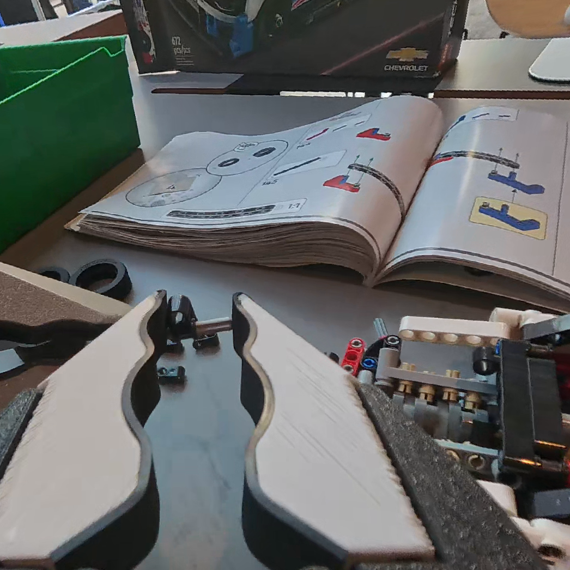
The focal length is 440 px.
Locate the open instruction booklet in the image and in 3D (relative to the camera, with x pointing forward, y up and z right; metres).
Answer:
(387,182), at (0.307, 0.061, 0.058)

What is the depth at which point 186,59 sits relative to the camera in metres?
0.676

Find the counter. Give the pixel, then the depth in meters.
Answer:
(302, 290), 0.288 meters

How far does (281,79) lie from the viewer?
0.613 meters

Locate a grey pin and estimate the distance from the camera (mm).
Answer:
[216,325], 144 mm

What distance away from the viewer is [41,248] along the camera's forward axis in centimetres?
35.3

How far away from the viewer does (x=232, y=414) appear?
0.215m

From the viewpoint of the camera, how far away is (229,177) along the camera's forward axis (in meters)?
0.381

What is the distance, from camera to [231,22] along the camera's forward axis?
61.3 centimetres

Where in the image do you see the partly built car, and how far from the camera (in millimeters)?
[563, 419], 150 millimeters

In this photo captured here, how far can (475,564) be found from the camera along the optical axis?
0.064m

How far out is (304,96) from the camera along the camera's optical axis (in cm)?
55.3
